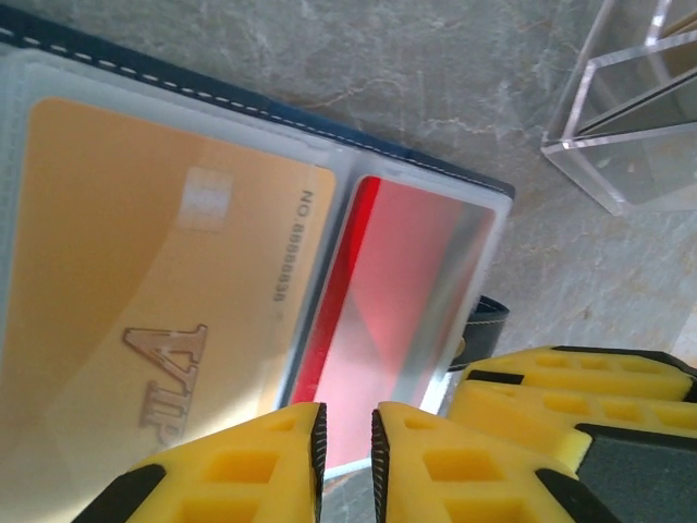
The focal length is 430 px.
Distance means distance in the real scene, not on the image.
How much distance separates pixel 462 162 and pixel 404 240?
0.040m

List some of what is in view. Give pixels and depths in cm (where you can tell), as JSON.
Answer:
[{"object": "clear tray", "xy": [632, 121]}, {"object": "grey band", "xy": [433, 309]}, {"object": "tan-orange credit card", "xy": [143, 251], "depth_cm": 7.0}]

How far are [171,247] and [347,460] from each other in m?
0.090

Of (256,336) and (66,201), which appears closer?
(66,201)

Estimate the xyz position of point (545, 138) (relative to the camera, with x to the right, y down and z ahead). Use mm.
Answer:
(73, -45, 154)

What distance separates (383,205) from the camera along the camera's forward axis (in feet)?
0.326

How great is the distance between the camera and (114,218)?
66 mm

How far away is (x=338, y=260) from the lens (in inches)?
3.87

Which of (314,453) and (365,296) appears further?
(365,296)

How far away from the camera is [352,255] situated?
0.100m

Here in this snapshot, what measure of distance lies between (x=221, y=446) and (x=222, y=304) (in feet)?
0.084

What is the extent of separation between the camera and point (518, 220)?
167mm

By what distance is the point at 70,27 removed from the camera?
0.206ft

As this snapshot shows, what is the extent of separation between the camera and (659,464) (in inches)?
3.48

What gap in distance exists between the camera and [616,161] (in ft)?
0.514

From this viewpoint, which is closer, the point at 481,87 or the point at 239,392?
the point at 239,392

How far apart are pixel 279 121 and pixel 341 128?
0.065 ft

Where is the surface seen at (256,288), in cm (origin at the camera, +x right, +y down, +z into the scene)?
(-1.8, 0.5, 8.7)
